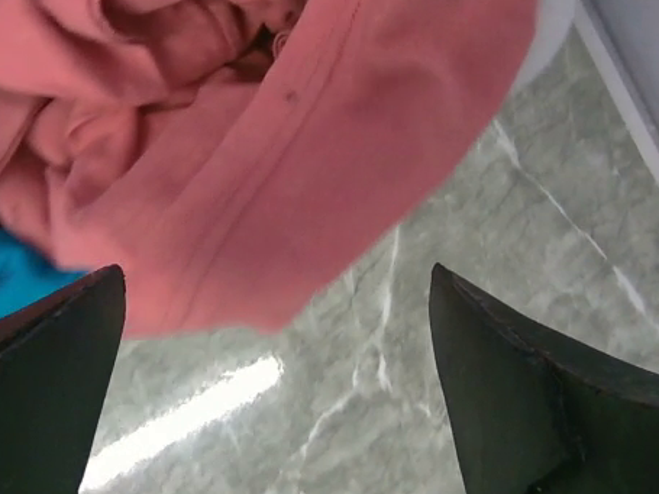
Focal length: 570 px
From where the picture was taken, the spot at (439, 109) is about 18.3 centimeters away.
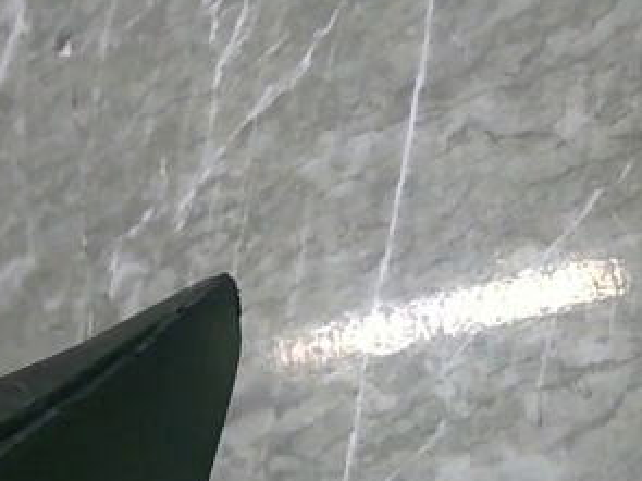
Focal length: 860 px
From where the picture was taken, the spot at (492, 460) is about 31.5 centimeters away.
